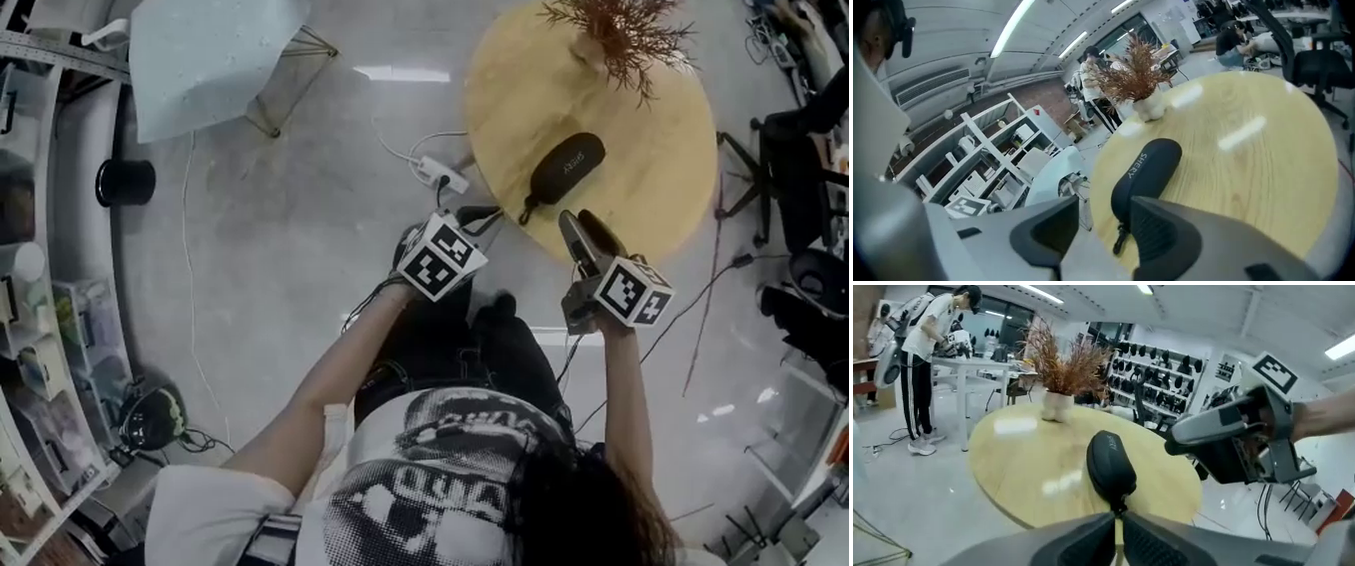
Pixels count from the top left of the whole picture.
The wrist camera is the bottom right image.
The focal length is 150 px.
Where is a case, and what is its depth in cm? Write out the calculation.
Location: (1110, 465)
Endpoints: (1091, 479), (1130, 463)
Apparent size = √((1130 − 1091)² + (479 − 463)²) = 42 px
Real size ≈ 6.0 cm
Distance = focal length × real size ÷ apparent size = 150 × 6.0 ÷ 42 = 21.4 cm
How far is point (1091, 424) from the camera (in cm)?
48.0
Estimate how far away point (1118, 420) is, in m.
0.629
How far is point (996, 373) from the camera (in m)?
1.250
